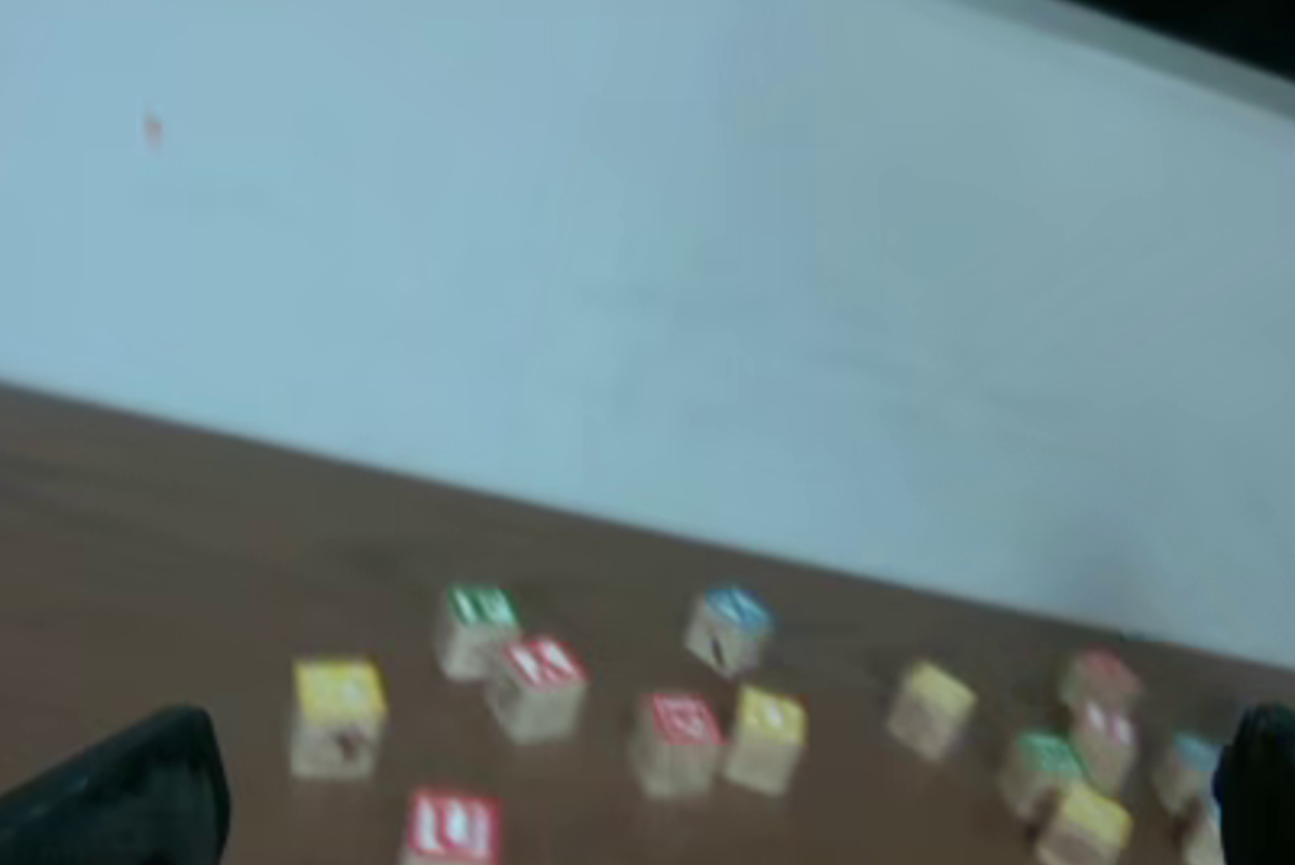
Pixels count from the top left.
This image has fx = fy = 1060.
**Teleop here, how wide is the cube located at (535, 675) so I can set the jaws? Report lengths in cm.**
Around 4.1 centimeters across.

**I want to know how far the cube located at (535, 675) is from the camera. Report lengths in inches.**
Depth: 17.9 inches.

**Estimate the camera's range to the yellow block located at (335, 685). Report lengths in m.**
The depth is 0.410 meters.

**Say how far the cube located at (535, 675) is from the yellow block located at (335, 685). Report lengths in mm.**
roughly 84 millimeters

